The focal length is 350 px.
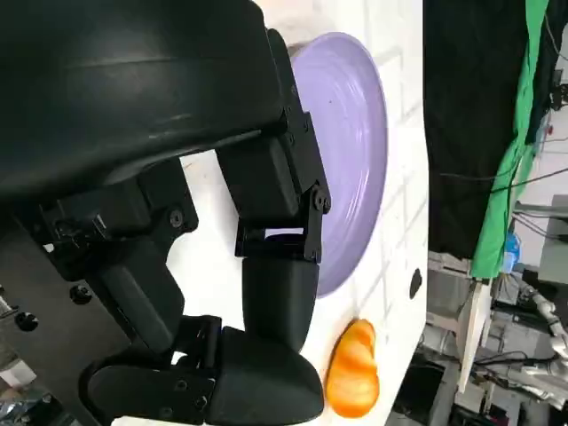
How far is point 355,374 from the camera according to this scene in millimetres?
390

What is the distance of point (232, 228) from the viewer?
0.231m

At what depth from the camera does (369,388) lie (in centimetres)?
39.4

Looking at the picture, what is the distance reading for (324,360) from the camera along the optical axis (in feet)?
1.289

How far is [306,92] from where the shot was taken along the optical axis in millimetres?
254

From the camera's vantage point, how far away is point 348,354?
1.287 ft

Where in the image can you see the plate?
(351, 152)
